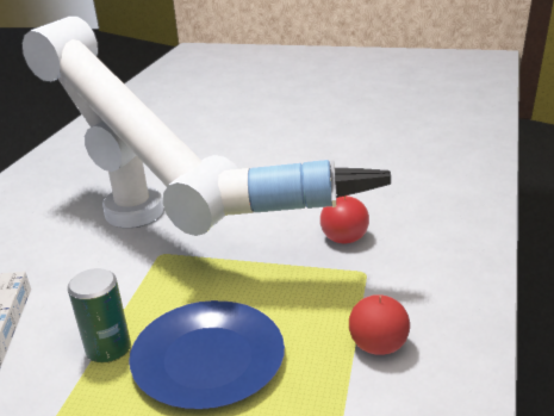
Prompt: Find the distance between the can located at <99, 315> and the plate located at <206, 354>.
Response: about 15.8 cm

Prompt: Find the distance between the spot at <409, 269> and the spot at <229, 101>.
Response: about 85.7 cm

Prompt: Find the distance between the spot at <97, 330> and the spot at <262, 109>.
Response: about 94.9 cm

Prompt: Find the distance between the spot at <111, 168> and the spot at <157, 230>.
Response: about 14.1 cm

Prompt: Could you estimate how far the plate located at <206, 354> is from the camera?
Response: about 86.5 cm

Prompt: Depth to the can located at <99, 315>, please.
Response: about 81.6 cm

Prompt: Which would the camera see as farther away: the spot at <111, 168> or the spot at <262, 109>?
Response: the spot at <262, 109>

